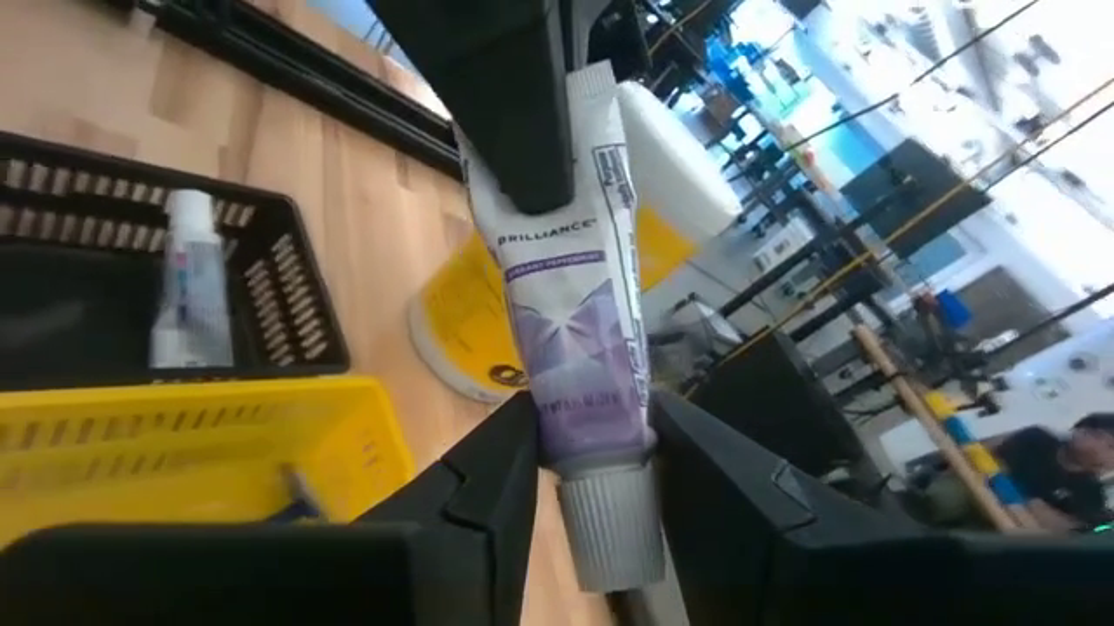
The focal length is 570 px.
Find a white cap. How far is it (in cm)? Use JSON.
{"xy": [610, 498], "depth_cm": 9.0}
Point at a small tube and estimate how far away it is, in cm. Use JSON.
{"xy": [192, 336], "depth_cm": 25.4}
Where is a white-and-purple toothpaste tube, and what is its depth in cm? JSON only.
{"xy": [563, 251], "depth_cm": 10.2}
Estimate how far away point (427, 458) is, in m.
0.339
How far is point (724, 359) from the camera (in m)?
2.321
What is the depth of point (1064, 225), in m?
3.686
